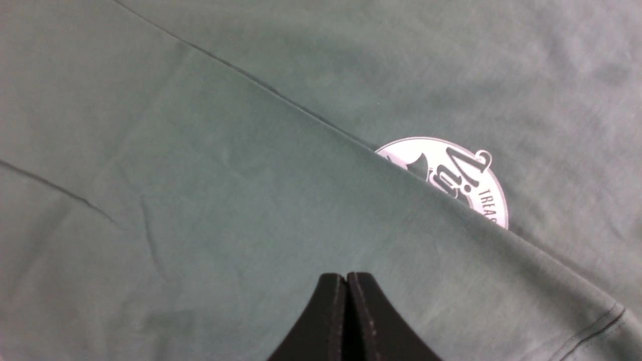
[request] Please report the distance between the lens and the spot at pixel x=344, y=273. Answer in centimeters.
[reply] 21.9 cm
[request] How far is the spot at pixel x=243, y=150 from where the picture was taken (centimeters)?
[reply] 23.8 cm
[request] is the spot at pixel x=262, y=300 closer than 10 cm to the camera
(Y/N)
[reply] N
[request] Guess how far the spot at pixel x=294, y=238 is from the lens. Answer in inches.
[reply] 8.8 in
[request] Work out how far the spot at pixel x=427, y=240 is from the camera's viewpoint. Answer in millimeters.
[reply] 221 mm
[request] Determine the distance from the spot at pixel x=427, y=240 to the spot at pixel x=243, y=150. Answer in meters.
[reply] 0.105 m
